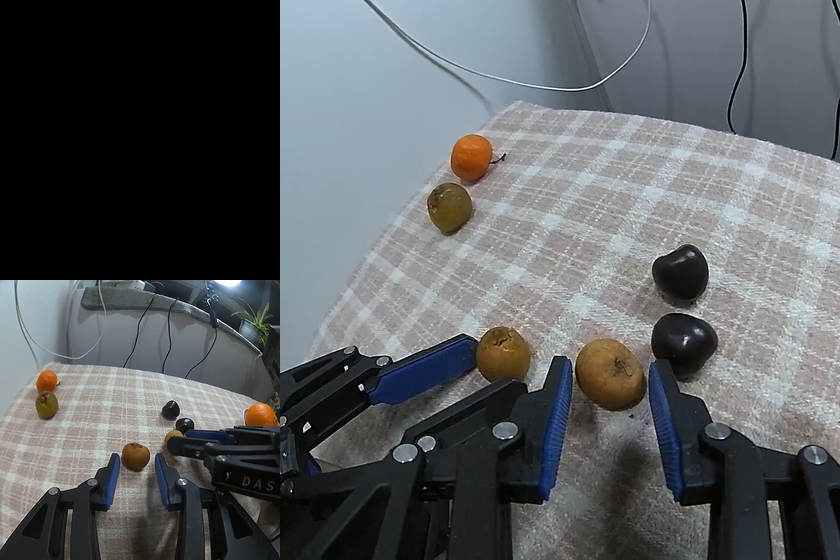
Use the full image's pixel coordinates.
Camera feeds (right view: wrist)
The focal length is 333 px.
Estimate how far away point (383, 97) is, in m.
0.205
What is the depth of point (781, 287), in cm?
14.0
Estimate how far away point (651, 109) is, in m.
0.428
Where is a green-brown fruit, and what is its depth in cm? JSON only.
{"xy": [448, 207], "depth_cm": 20.6}
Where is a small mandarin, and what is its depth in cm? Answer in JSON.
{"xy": [472, 157], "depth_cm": 22.8}
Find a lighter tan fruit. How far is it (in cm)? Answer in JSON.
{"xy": [610, 374], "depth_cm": 12.0}
